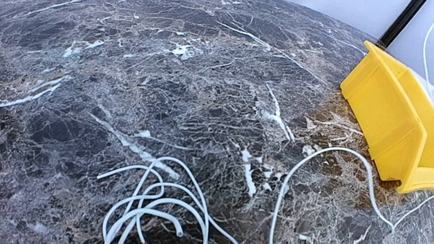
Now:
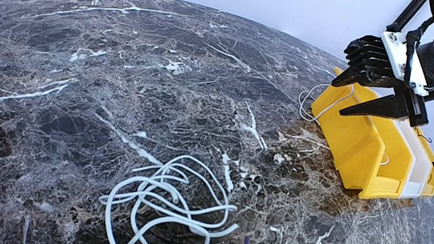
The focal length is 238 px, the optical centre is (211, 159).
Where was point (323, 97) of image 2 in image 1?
[354, 75]
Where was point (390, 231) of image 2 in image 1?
[427, 225]
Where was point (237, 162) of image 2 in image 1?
[260, 158]
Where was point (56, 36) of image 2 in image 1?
[49, 32]
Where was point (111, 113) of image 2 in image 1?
[109, 112]
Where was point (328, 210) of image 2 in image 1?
[364, 208]
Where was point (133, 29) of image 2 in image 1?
[134, 13]
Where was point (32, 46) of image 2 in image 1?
[23, 46]
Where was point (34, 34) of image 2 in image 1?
[26, 33]
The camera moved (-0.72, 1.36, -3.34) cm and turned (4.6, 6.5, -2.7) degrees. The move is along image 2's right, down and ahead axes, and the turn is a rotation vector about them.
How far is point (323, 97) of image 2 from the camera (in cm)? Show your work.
Match in image 1: (354, 75)
Lens distortion: too large to triangulate
Estimated depth ≈ 31.5 cm
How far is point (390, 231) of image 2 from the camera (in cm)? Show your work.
Match in image 1: (427, 225)
Lens distortion: too large to triangulate
Estimated depth ≈ 27.6 cm
